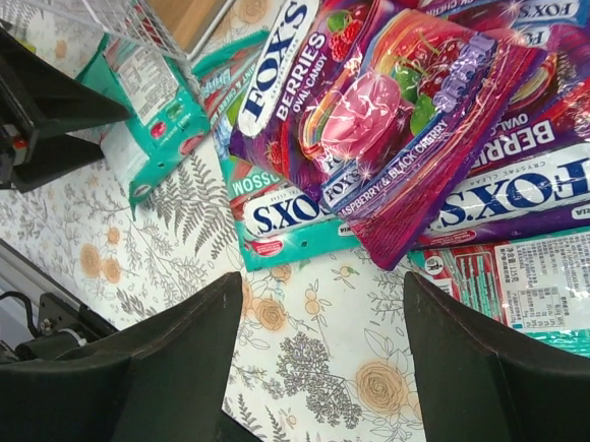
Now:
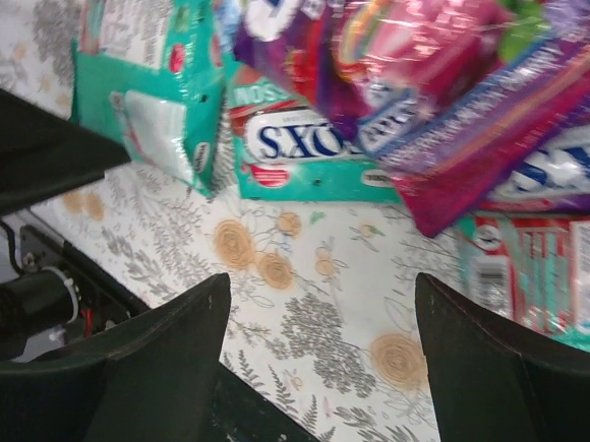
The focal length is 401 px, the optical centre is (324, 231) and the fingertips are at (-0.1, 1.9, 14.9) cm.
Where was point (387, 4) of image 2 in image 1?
[332, 106]
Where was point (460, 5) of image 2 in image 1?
[378, 102]
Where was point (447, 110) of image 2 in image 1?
[381, 171]
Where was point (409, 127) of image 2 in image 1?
[356, 186]
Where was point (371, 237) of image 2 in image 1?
[349, 276]
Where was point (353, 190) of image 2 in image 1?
[332, 243]
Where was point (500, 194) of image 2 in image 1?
[435, 229]
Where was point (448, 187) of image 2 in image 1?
[391, 226]
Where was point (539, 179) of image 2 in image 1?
[459, 214]
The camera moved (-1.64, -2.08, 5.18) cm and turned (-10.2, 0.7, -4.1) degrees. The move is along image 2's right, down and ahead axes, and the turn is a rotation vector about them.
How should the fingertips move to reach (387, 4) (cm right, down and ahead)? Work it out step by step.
Same point in image 1: (332, 106)
Lens distortion: small
With the camera's turn undone = (332, 106) rotated by (10.2, -0.7, 4.1) degrees = (340, 23)
Shift in x = 340 − 387 = -47 px
Pixels from centre = 340 − 324 = 16 px
Depth = (focal length × move right − pixels from centre × move ahead) ÷ shift = (401 × (-1.64) − 16 × 5.18) ÷ (-47) = (-657.64 − 82.88) ÷ (-47) = -740.52 ÷ (-47) = 15.8 cm
Right of the camera = (x − centre x) × depth ÷ focal length = (387 − 324) × 15.8 ÷ 401 = 2.5 cm
Down from the camera = (y − centre y) × depth ÷ focal length = (4 − 231) × 15.8 ÷ 401 = -8.9 cm
From the fingertips = (right, down, depth) − fingertips = (2.5, -8.9, 15.8) − (-0.1, 1.9, 14.9) = (2.6, -10.8, 0.9) cm
Between the fingers? no
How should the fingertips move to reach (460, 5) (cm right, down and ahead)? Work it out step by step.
Same point in image 1: (378, 102)
Lens distortion: small
With the camera's turn undone = (378, 102) rotated by (10.2, -0.7, 4.1) degrees = (389, 22)
Shift in x = 389 − 460 = -71 px
Pixels from centre = 389 − 324 = 65 px
Depth = (focal length × move right − pixels from centre × move ahead) ÷ shift = (401 × (-1.64) − 65 × 5.18) ÷ (-71) = (-657.64 − 336.7) ÷ (-71) = -994.34 ÷ (-71) = 14.0 cm
Right of the camera = (x − centre x) × depth ÷ focal length = (460 − 324) × 14.0 ÷ 401 = 4.7 cm
Down from the camera = (y − centre y) × depth ÷ focal length = (5 − 231) × 14.0 ÷ 401 = -7.9 cm
From the fingertips = (right, down, depth) − fingertips = (4.7, -7.9, 14.0) − (-0.1, 1.9, 14.9) = (4.8, -9.8, -0.9) cm
Between the fingers? no
